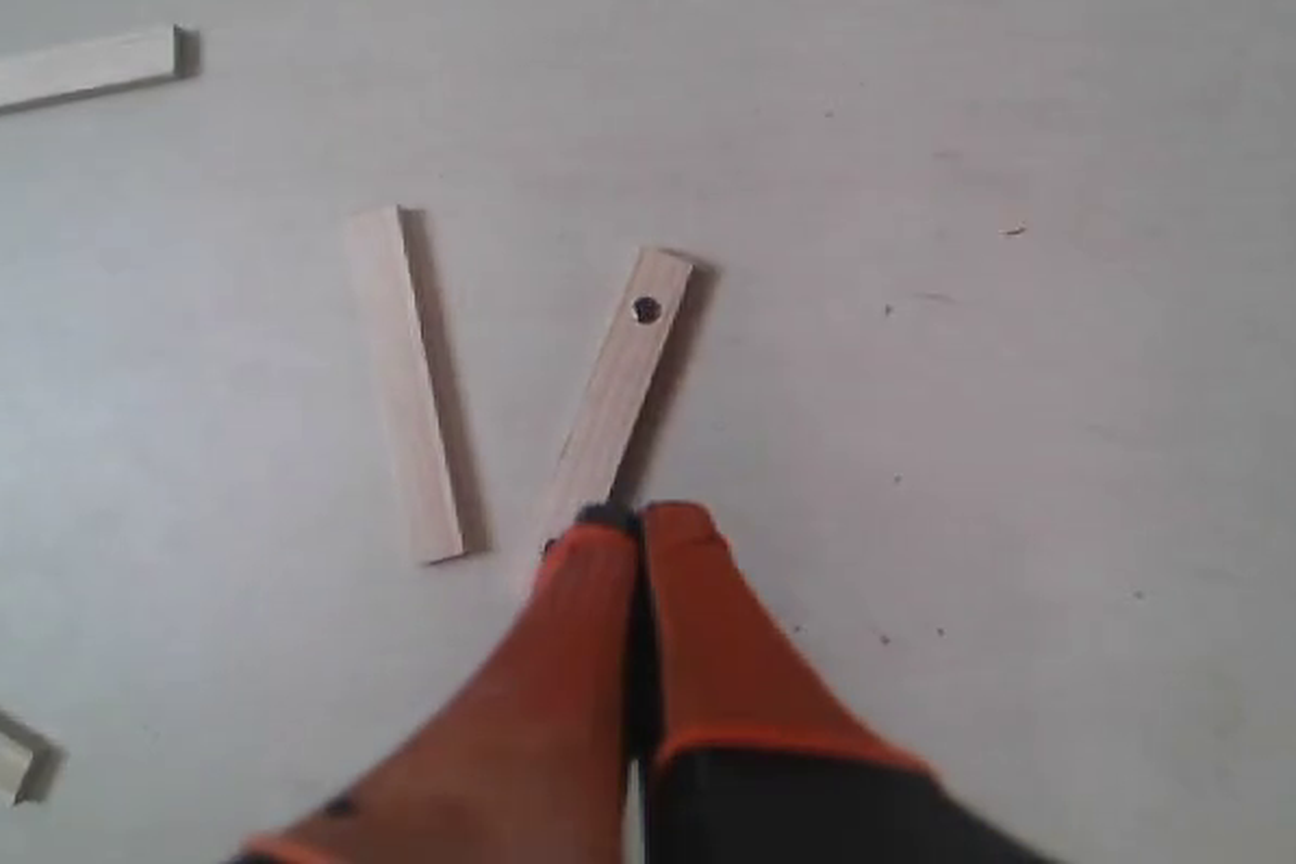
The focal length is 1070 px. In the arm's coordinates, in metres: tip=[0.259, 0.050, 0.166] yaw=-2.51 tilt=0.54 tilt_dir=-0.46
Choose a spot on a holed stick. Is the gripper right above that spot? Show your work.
Holed stick: at (619, 391)
Spot straight below the gripper: (804, 489)
Offset right in the image ≈ -0.054 m
Offset up in the image ≈ 0.027 m
Image right, in the arm's axes = (cos(yaw), sin(yaw)) = (cos(-2.51), sin(-2.51)) = (-0.807, -0.590)
Image up, in the arm's axes = (-sin(yaw), cos(yaw)) = (0.590, -0.807)
Move = offset right * image right + offset up * image up = -0.054 * (-0.807, -0.590) + 0.027 * (0.590, -0.807) = (0.060, 0.010) m
Target = tip + move = (0.259, 0.050) + (0.060, 0.010) = (0.319, 0.060) m
Length of the move = sqrt(0.060^2 + 0.010^2) = 0.061 m
Lined up (within 0.02 m)? 0.061 >= 0.02, so no
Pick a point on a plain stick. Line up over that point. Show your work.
Plain stick: at (407, 378)
Spot straight below the gripper: (804, 489)
Offset right in the image ≈ -0.122 m
Offset up in the image ≈ 0.030 m
Image right, in the arm's axes = (cos(yaw), sin(yaw)) = (cos(-2.51), sin(-2.51)) = (-0.807, -0.590)
Image up, in the arm's axes = (-sin(yaw), cos(yaw)) = (0.590, -0.807)
Move = offset right * image right + offset up * image up = -0.122 * (-0.807, -0.590) + 0.030 * (0.590, -0.807) = (0.116, 0.048) m
Target = tip + move = (0.259, 0.050) + (0.116, 0.048) = (0.375, 0.098) m
Length of the move = sqrt(0.116^2 + 0.048^2) = 0.126 m
Lined up already (within 0.02 m)? 0.126 >= 0.02, so no
